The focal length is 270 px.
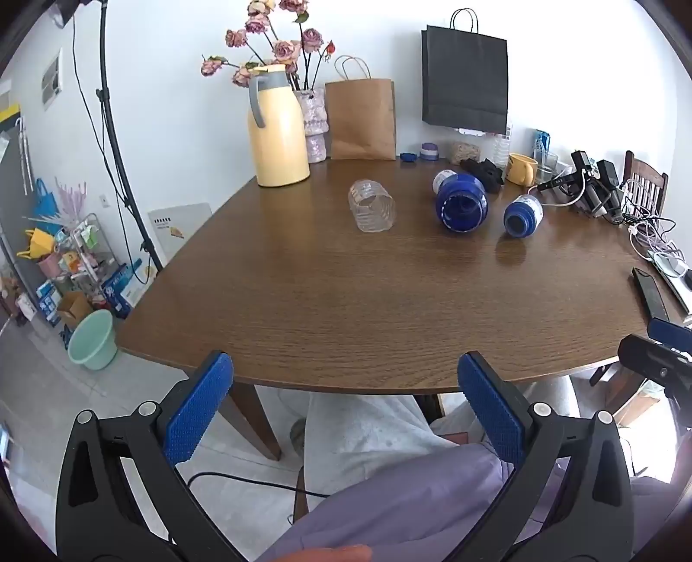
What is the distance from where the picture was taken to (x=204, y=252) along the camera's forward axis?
40.5cm

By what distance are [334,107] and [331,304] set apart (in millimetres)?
683

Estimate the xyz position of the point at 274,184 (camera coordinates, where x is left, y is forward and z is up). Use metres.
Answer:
(0.169, 0.614, 0.222)

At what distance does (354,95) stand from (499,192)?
0.498m

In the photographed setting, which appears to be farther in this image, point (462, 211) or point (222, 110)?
point (222, 110)

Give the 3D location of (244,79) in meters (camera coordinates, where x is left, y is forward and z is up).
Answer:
(0.257, 0.517, 0.508)

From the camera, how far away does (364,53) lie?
0.607 m

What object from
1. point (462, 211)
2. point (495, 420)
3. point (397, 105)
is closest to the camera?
point (495, 420)

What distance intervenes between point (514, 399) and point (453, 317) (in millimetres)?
212

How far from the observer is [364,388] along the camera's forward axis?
0.712 feet

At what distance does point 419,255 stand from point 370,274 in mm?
82

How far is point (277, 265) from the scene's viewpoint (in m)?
0.364

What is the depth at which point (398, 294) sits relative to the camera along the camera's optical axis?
1.003 feet

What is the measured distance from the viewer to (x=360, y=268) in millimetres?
347

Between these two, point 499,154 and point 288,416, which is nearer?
point 499,154

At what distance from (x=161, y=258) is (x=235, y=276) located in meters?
1.258

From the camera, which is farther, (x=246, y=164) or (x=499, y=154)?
(x=246, y=164)

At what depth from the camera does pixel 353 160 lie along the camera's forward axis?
2.512ft

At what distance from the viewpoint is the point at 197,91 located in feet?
2.337

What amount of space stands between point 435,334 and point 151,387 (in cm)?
137.0

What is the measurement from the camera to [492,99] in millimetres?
556

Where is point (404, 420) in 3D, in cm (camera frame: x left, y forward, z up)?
(-8.2, 31.8, -19.9)

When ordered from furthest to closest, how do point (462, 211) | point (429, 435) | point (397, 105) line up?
1. point (397, 105)
2. point (462, 211)
3. point (429, 435)
